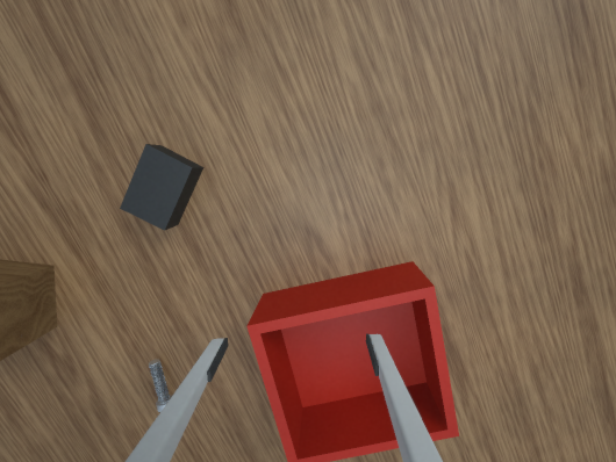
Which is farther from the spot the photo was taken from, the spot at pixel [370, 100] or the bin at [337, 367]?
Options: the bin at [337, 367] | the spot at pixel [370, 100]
the bin at [337, 367]
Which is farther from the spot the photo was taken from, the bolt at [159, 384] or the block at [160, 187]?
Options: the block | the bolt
the bolt
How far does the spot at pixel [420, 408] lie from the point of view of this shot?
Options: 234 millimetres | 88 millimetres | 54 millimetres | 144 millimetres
234 millimetres
